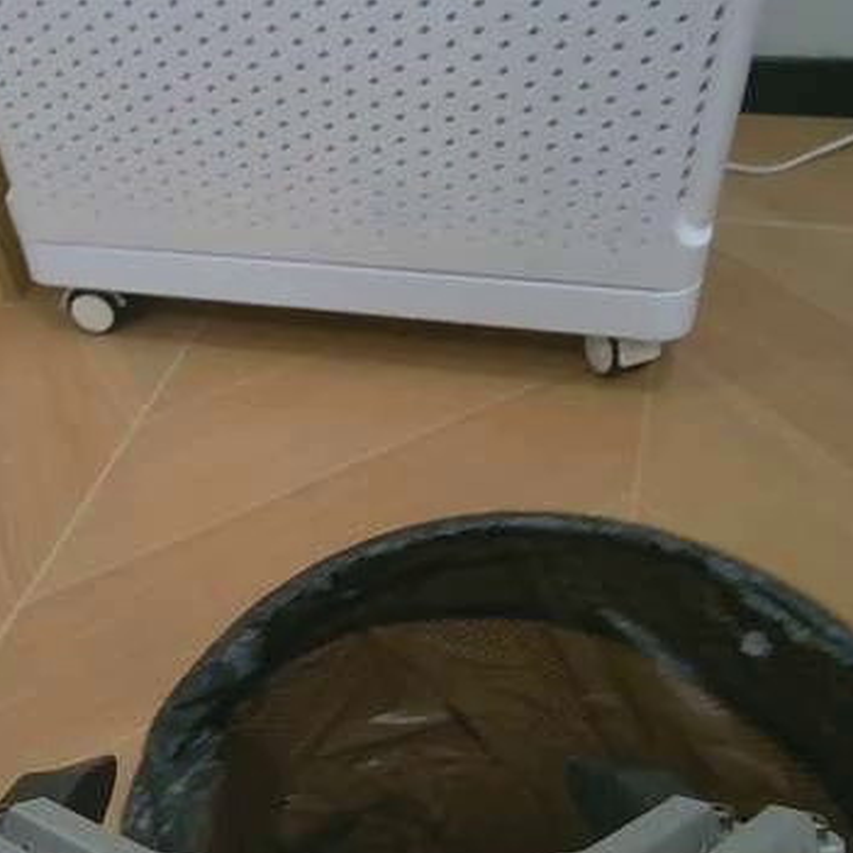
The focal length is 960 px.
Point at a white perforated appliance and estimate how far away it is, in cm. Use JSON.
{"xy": [481, 140], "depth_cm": 64.7}
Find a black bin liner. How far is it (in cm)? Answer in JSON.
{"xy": [417, 698], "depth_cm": 37.0}
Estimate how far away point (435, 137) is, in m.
0.656
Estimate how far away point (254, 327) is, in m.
0.879
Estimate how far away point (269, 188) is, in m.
0.724
